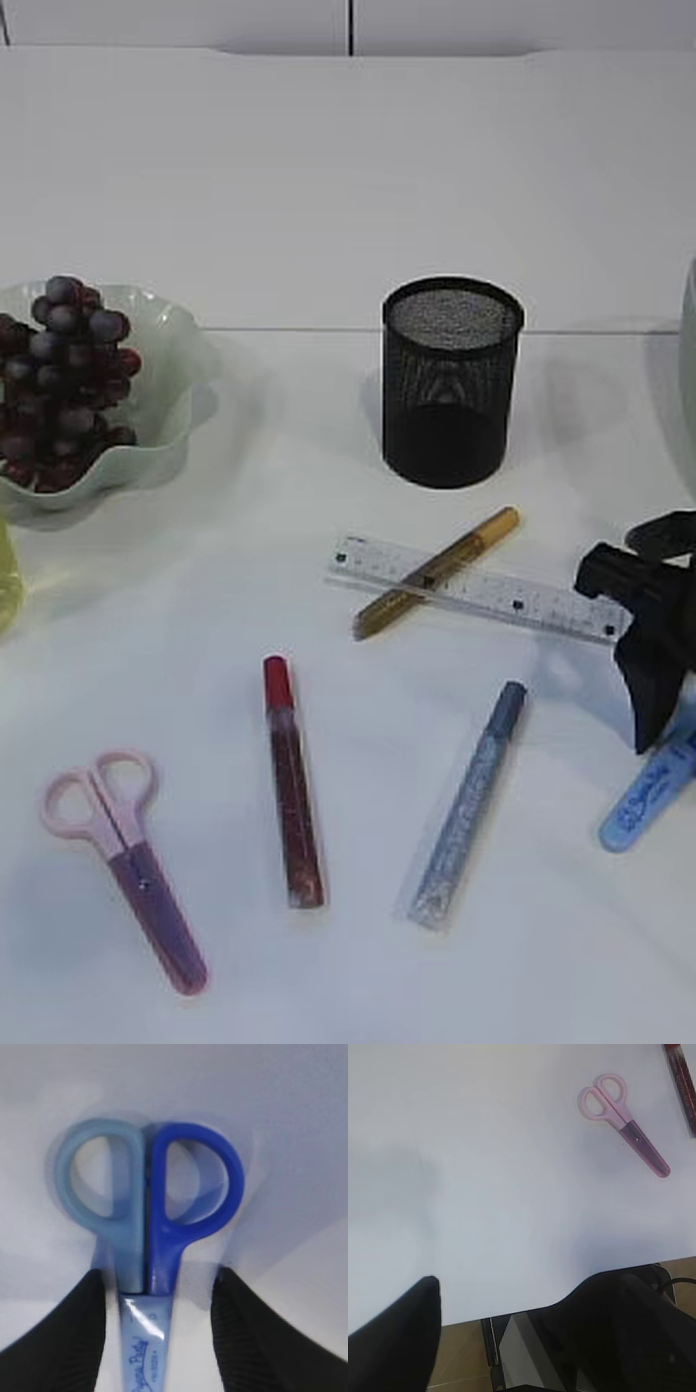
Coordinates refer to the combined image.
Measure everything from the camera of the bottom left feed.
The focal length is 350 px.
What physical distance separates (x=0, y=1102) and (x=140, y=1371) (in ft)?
0.32

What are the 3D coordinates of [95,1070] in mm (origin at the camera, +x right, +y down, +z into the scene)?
(-20, -37, 89)

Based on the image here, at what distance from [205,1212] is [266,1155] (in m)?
0.02

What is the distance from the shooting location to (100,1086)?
0.297 feet

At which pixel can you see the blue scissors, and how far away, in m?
(148,1226), 0.105 m

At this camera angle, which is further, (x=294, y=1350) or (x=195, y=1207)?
(x=195, y=1207)

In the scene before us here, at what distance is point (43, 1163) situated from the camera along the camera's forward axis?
100 millimetres

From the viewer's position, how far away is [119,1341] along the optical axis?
0.13m

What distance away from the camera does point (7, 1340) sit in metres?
0.13

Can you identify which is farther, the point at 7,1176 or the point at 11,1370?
the point at 7,1176

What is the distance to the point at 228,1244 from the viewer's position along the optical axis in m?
0.11

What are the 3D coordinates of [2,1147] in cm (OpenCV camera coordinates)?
(-4.8, -2.0, 9.7)

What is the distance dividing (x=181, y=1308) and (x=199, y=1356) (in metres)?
0.02

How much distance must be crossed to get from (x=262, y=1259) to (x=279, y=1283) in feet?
0.04

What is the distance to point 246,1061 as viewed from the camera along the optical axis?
0.292ft

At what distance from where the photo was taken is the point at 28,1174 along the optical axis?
0.331 feet

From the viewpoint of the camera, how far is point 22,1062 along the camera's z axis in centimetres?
8.7

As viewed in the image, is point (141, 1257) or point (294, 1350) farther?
point (141, 1257)
